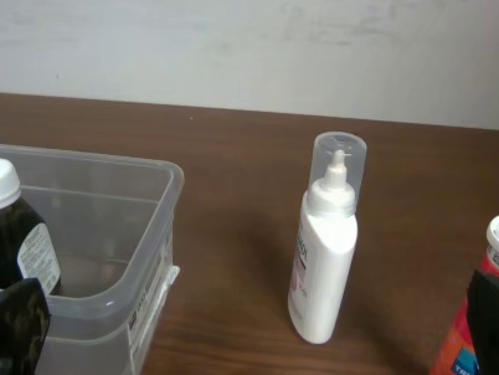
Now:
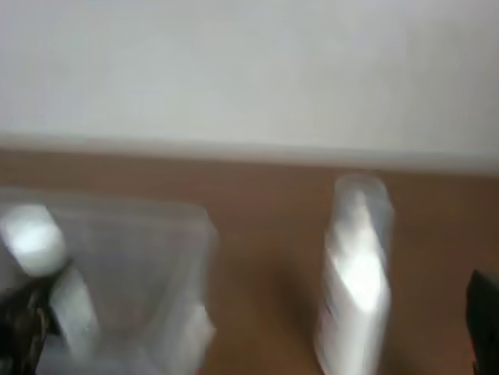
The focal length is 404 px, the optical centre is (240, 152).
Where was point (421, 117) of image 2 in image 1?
[401, 76]
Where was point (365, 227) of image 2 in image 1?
[341, 181]
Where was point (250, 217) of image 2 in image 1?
[225, 173]
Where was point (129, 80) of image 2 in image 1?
[101, 28]
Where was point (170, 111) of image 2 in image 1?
[145, 63]
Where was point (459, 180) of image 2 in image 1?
[435, 141]
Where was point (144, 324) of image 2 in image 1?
[113, 277]
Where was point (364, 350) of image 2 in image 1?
[334, 301]
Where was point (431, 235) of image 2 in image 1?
[404, 193]
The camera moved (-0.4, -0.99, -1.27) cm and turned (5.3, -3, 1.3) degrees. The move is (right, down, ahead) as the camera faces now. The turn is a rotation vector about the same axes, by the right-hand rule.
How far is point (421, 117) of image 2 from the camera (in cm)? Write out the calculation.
Same point in image 1: (401, 76)
Lens distortion: small
Without the rotation = (401, 76) rotated by (-5.3, 3, -1.3) degrees = (422, 109)
Shift in y = 109 - 117 = -8 px, too small to triangulate
Depth by eye ≈ 59.1 cm
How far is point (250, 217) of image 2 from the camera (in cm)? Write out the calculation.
Same point in image 1: (225, 173)
Lens distortion: small
Without the rotation = (225, 173) rotated by (-5.3, 3, -1.3) degrees = (247, 211)
Shift in y = 211 - 217 = -6 px, too small to triangulate
Depth by eye ≈ 49.0 cm
